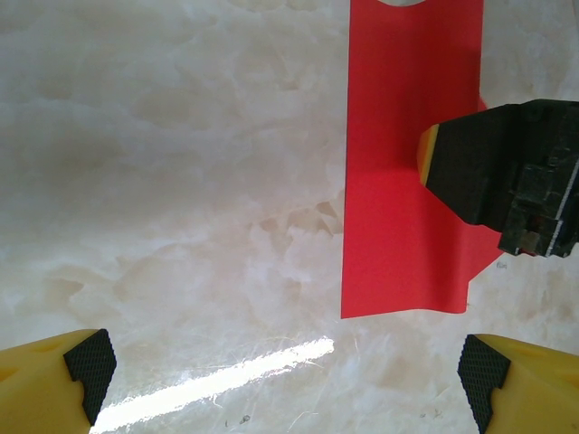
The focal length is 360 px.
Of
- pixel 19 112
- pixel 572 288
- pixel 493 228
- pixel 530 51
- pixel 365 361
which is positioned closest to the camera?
pixel 19 112

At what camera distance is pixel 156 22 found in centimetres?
16.1

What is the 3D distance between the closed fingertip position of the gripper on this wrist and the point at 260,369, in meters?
0.106

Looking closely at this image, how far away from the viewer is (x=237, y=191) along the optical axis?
0.593ft

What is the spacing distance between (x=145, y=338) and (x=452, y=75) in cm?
25.1

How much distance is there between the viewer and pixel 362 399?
22.2 centimetres

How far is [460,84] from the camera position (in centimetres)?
24.5

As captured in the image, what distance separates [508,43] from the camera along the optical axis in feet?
0.939

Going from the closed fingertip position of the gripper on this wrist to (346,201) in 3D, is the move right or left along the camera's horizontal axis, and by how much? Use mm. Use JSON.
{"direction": "right", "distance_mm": 36}

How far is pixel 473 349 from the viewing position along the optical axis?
0.289 feet

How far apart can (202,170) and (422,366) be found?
20.0cm

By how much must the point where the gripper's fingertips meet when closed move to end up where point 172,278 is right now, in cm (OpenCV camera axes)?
(-5.3, -0.7, 7.3)

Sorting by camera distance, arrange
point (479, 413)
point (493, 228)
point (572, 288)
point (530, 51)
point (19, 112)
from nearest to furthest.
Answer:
point (479, 413) → point (19, 112) → point (493, 228) → point (530, 51) → point (572, 288)

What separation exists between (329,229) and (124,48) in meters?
0.137

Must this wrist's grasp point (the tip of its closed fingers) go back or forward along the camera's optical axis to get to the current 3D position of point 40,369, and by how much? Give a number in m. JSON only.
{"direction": "back", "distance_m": 0.025}

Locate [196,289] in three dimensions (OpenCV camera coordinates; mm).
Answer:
(-42, 34, 172)

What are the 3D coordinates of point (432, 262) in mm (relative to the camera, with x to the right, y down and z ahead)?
(102, 29, 243)

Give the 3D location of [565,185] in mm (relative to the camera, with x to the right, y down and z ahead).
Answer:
(108, -13, 135)

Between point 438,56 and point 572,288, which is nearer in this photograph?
point 438,56

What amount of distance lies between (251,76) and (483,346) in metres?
0.158

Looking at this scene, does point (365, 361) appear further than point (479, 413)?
Yes

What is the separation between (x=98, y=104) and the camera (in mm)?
151

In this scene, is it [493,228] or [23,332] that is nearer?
[23,332]

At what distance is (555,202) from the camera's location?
139 millimetres

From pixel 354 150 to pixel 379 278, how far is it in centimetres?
8.2

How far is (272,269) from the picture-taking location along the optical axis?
0.191 metres

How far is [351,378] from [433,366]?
0.245ft
